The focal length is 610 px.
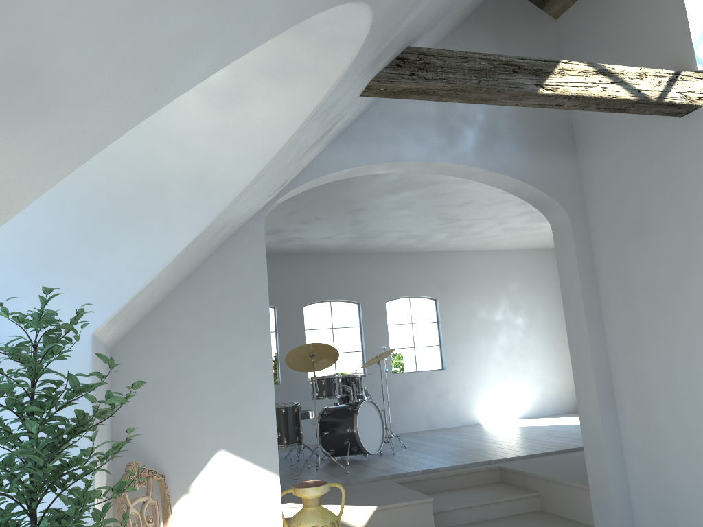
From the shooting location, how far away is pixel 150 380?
3857 mm

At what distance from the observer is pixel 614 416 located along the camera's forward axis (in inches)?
191

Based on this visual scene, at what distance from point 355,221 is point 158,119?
17.9 feet

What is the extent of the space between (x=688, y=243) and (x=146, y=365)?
371cm

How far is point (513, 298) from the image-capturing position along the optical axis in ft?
35.3

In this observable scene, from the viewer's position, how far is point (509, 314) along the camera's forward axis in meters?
10.7

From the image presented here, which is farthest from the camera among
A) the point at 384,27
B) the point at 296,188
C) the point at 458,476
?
the point at 458,476

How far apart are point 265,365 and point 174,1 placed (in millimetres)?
3433

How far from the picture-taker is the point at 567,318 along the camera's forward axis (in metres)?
5.16

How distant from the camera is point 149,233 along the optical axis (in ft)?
9.13

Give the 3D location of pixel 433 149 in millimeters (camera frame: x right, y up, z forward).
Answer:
(648, 903, 4811)

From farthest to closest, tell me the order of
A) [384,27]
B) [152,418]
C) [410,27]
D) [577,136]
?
[577,136], [152,418], [410,27], [384,27]

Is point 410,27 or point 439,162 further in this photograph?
point 439,162

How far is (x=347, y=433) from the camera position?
698 cm

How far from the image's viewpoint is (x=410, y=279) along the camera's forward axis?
1021 centimetres

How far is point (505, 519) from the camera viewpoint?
534 cm

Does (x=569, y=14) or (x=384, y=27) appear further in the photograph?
(x=569, y=14)

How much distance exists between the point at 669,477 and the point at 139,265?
3.94m

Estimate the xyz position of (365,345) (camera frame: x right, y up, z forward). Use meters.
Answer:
(0.23, -1.31, 9.75)

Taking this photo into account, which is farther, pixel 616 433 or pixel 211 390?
pixel 616 433

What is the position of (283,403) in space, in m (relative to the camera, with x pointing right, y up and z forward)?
(-0.81, -1.68, 7.29)

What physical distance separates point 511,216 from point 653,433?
169 inches

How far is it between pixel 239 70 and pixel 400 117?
2602 millimetres
